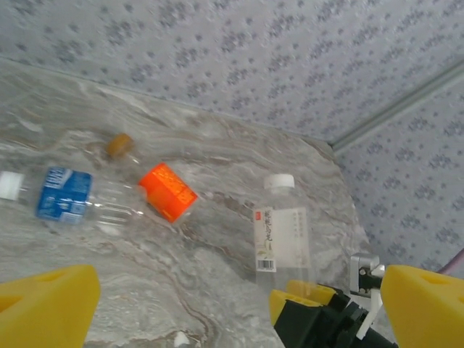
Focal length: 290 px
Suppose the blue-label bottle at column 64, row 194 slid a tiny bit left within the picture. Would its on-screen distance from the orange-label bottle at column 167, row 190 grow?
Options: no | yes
yes

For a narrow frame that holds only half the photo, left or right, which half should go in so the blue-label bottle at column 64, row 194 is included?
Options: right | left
left

